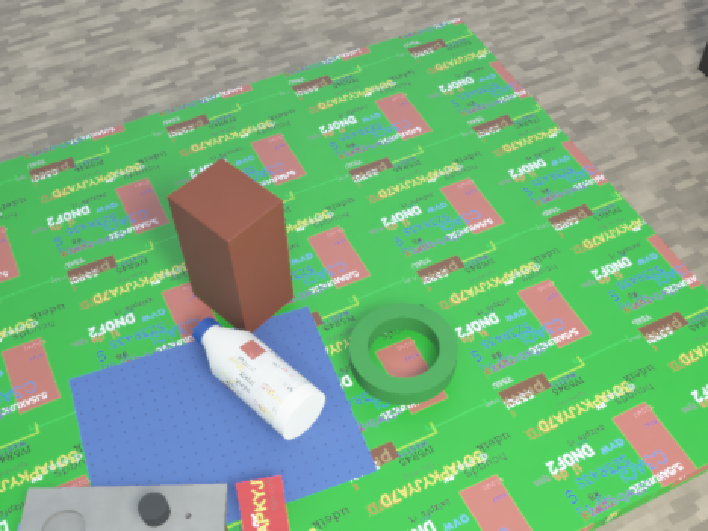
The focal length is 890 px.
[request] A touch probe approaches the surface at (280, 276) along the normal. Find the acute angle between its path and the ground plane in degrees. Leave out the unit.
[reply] 0
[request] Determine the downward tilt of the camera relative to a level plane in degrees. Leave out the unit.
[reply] 51
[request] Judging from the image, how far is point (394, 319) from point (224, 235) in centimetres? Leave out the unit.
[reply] 21.7
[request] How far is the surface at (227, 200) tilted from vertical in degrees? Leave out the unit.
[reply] 90
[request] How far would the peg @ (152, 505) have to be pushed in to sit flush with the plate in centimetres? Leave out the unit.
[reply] 1.7
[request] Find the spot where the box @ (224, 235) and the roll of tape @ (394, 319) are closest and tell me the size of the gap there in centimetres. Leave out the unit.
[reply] 8.8
